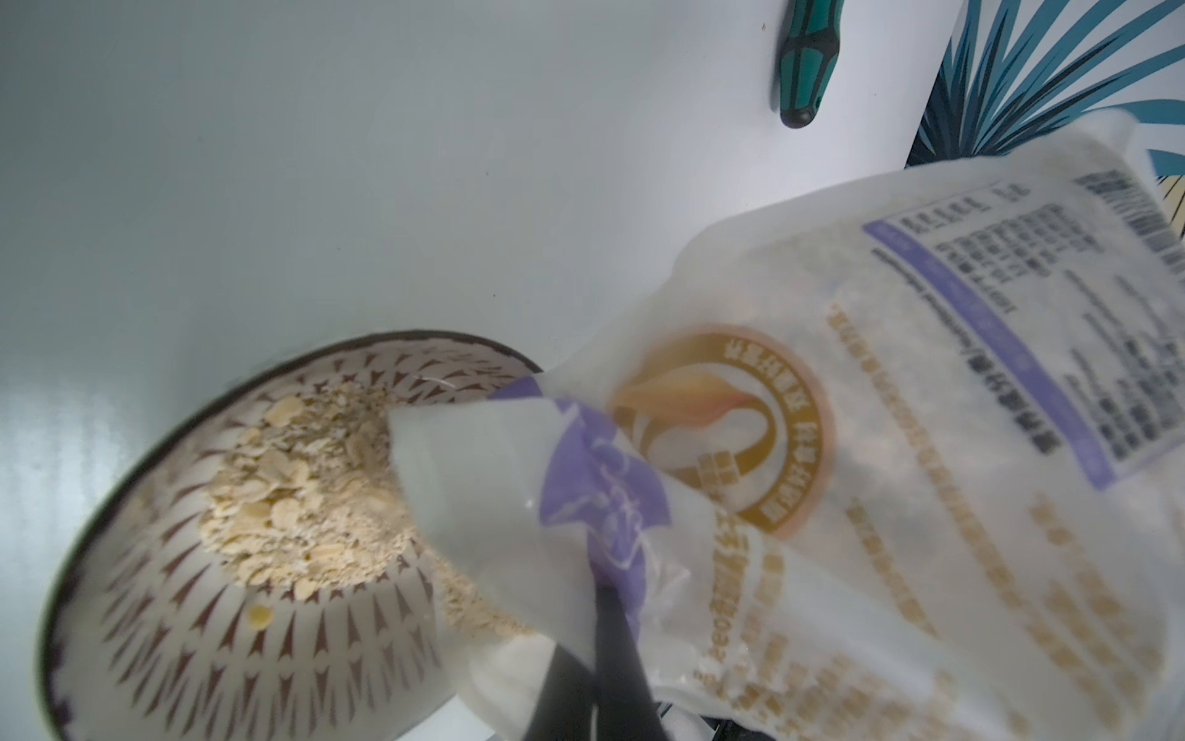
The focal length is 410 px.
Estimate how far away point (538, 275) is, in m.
0.173
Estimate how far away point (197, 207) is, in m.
0.098
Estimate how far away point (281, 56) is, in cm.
10.0
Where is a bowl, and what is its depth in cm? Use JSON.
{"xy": [158, 667], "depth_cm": 8.8}
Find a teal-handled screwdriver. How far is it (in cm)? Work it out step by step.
Position in the image: (808, 52)
Edge pixels: (778, 55), (834, 67)
Size in pixels = √((834 − 778)² + (67 − 55)²) = 57 px
Physical size ≈ 3.1 cm
Depth = focal length × physical size ÷ size in pixels = 410 × 3.1 ÷ 57 = 22.3 cm
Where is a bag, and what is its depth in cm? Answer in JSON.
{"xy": [858, 459], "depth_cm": 7.5}
